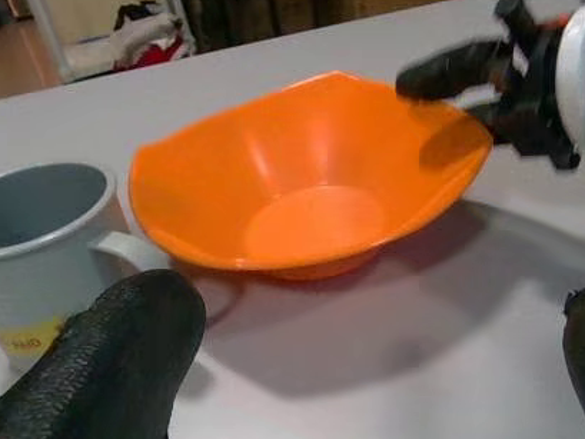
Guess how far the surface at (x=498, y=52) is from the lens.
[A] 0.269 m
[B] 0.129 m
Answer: [A]
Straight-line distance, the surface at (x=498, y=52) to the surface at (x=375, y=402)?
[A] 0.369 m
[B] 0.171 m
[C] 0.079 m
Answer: [B]
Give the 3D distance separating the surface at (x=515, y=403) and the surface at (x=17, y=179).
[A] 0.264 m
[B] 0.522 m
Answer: [A]
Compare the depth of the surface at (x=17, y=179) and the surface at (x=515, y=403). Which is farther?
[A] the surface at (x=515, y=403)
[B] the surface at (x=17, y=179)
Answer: [B]
